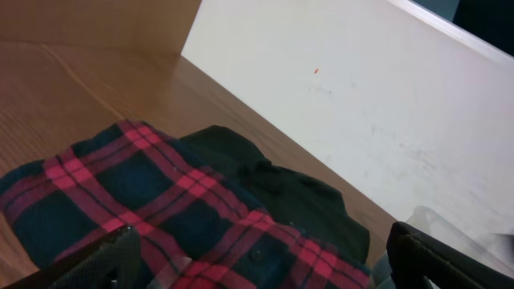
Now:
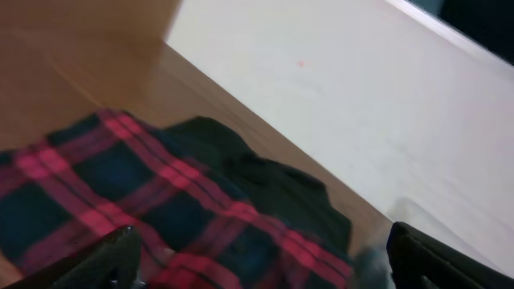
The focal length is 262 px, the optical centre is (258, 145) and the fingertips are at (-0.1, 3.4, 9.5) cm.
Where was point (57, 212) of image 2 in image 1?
[81, 220]
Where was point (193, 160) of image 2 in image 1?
[209, 169]
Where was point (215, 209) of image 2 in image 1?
[232, 218]
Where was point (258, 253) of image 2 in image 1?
[274, 262]
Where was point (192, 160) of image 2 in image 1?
[208, 170]
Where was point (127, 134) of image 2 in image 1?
[146, 144]
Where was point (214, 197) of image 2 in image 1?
[231, 206]
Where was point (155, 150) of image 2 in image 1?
[172, 160]
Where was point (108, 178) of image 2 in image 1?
[129, 187]
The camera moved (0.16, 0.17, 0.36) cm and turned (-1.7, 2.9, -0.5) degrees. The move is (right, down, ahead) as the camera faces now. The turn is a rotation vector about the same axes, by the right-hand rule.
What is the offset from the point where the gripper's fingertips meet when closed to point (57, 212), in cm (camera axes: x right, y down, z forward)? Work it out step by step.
In image 1: (81, 220)
Lens distortion: small
Without the rotation = (81, 220) rotated by (1.7, -2.9, 0.5) degrees = (62, 213)
Disparity in x = 62 − 57 = 5 px, too small to triangulate
Depth ≈ 20.0 cm
Right of the camera ≈ -15.6 cm
Down from the camera ≈ 5.2 cm
Offset = (right, down, depth) − fingertips = (-15.6, 5.2, 20.0) − (-0.1, 3.4, 9.5) = (-15.5, 1.8, 10.5) cm
If I closed now, would that point be between the fingertips? no
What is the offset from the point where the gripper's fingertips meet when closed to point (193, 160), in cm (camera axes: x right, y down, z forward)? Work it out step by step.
In image 1: (209, 169)
Lens distortion: small
Without the rotation = (209, 169) rotated by (1.7, -2.9, 0.5) degrees = (195, 161)
Disparity in x = 195 − 193 = 2 px, too small to triangulate
Depth ≈ 28.6 cm
Right of the camera = (x − centre x) × depth ÷ focal length = (193 − 258) × 28.6 ÷ 262 = -7.1 cm
Down from the camera = (y − centre y) × depth ÷ focal length = (160 − 145) × 28.6 ÷ 262 = 1.6 cm
Offset = (right, down, depth) − fingertips = (-7.1, 1.6, 28.6) − (-0.1, 3.4, 9.5) = (-7.0, -1.8, 19.1) cm
If I closed now, would that point be between the fingertips? no
